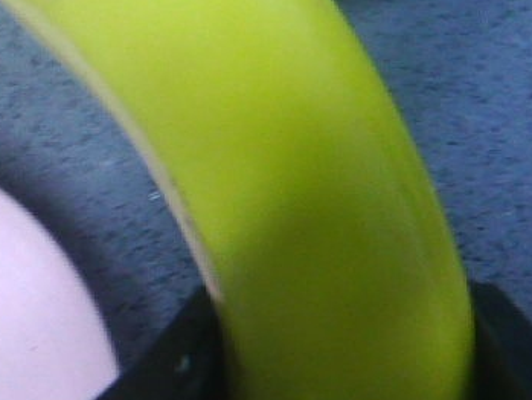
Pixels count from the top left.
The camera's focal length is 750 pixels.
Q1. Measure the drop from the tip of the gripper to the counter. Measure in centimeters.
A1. 10.8 centimetres.

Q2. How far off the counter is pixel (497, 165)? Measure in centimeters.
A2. 0.0 centimetres.

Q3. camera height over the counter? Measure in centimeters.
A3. 22.9 centimetres.

